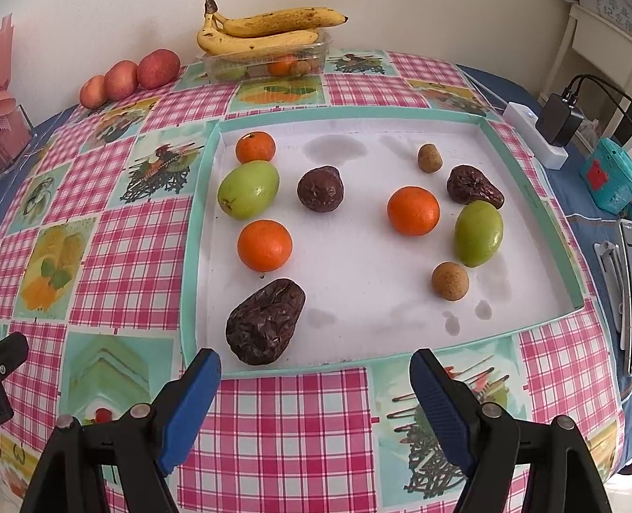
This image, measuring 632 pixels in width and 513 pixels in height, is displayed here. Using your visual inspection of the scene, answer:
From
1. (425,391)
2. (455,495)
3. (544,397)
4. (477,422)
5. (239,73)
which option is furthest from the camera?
(239,73)

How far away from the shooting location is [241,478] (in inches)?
5.08

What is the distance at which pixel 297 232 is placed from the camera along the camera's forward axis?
216 millimetres

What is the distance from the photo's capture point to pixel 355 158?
0.257 meters

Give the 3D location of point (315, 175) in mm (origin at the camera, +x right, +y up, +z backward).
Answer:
(0, 60, -206)

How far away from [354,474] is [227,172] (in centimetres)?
26.1

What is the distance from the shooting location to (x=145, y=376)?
0.161 m

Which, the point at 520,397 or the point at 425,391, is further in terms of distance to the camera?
the point at 520,397

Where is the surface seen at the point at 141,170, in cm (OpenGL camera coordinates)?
(-19.5, 10.0, -26.9)

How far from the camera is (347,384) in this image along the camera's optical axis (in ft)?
0.532

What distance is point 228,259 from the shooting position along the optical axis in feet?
0.669

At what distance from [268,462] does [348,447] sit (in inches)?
1.93

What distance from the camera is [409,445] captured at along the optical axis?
0.140 meters

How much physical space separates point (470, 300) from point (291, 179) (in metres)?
0.176

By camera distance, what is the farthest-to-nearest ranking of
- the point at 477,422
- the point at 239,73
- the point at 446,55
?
the point at 446,55 → the point at 239,73 → the point at 477,422

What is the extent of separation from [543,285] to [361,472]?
0.210m

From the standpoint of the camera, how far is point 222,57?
0.988 ft

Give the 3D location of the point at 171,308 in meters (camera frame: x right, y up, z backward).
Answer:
(-0.106, -0.037, -0.189)

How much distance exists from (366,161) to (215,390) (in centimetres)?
22.9

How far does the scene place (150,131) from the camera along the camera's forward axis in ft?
0.979

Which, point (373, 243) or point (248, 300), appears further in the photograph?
point (373, 243)

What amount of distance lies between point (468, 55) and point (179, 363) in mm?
676
